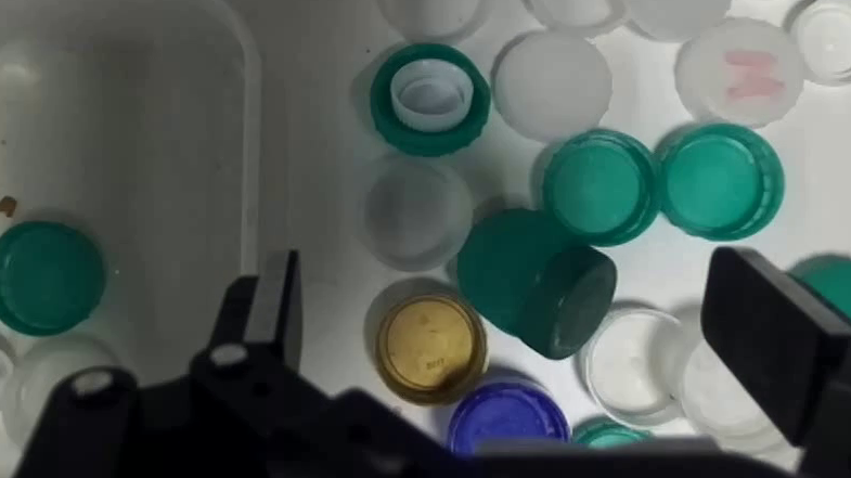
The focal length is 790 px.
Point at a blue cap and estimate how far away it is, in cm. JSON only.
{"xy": [507, 412], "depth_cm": 26.8}
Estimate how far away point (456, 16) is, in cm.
28.1
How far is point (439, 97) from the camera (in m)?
0.27
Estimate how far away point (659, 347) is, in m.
0.27
